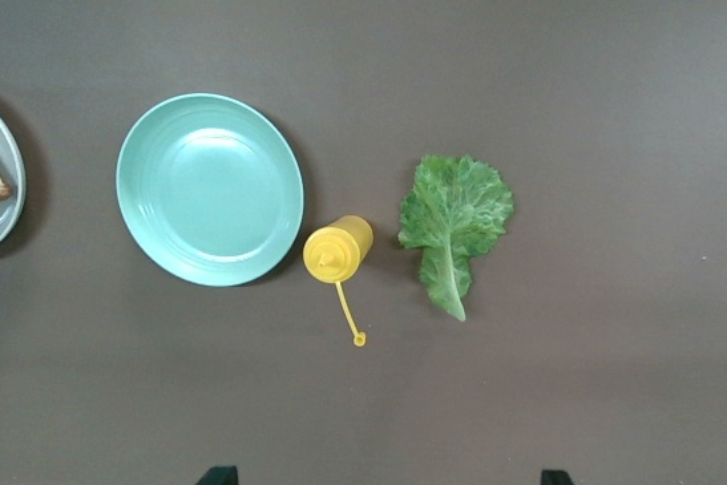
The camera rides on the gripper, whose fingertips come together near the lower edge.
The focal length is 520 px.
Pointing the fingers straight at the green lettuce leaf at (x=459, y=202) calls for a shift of 47 millimeters right and 112 millimeters up.
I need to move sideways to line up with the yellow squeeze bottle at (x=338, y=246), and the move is 61 millimeters left.
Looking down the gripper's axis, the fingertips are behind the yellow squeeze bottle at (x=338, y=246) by 269 millimeters.
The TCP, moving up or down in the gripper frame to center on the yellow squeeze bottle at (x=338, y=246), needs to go 69 millimeters up.
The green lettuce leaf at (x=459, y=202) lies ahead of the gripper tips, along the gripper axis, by 395 millimeters.
